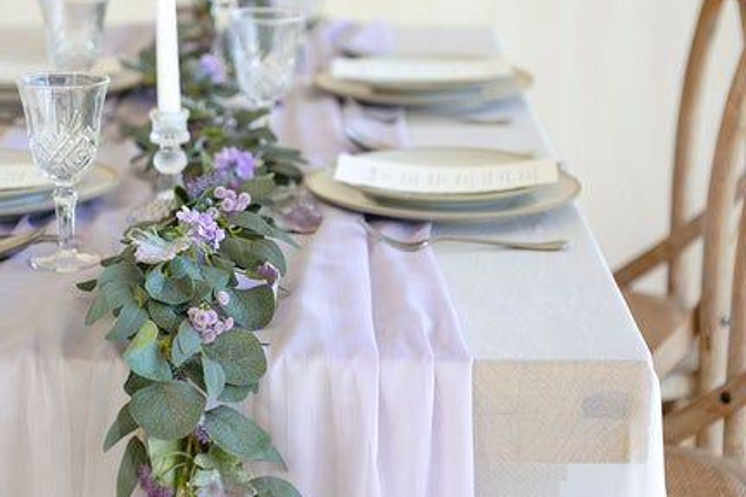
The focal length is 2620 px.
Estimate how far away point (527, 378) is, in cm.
217.6
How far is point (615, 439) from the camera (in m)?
2.177
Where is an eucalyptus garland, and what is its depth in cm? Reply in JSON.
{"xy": [206, 358], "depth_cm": 210.3}
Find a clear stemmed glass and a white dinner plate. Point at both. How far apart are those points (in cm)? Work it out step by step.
Clear stemmed glass: at (64, 149), depth ~ 236.2 cm
White dinner plate: at (451, 214), depth ~ 256.3 cm
Gap across the image ~ 36.2 cm
Depth gap = 256.3 - 236.2 = 20.1 cm
Total distance = sqrt(gap across the image**2 + depth gap**2) = sqrt(36.2**2 + 20.1**2) = 41.4 cm
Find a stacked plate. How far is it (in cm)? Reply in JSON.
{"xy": [444, 185], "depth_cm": 264.6}
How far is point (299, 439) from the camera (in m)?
2.163
